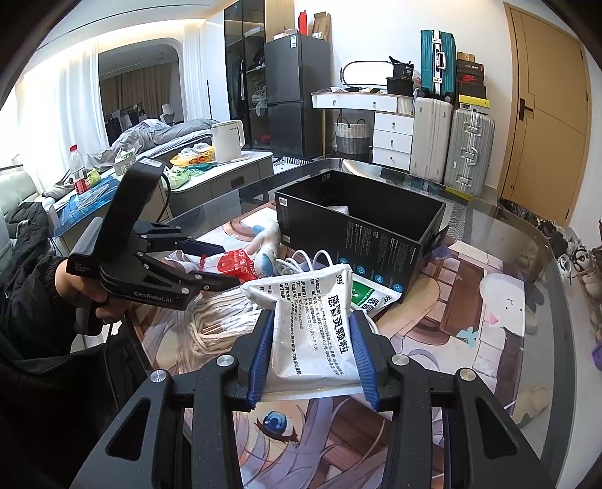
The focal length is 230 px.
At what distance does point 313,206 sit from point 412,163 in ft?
6.009

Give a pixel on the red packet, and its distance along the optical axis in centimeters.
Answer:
(235, 265), 23.8 centimeters

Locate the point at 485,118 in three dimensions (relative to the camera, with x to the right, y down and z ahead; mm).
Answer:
(1250, -1027, 1074)

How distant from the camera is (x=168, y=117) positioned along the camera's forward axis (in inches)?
117.61

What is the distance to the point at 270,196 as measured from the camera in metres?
0.455

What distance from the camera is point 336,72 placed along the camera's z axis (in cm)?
189.1

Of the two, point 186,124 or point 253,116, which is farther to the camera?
point 253,116

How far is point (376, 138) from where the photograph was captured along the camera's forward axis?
5.772 feet

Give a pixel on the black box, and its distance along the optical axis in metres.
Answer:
[361, 230], 0.211 metres

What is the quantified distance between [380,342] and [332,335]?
0.036 meters

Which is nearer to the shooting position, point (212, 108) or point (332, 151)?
point (332, 151)

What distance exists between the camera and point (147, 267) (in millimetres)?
171

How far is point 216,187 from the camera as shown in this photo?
0.940 metres

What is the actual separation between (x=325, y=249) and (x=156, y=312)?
0.207m

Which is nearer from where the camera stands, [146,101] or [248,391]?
[248,391]

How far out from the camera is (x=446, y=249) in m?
0.296

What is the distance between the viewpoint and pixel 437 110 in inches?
50.56

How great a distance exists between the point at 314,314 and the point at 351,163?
62.6 centimetres

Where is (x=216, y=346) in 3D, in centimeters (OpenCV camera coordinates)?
(-8.1, 7.3, 17.4)
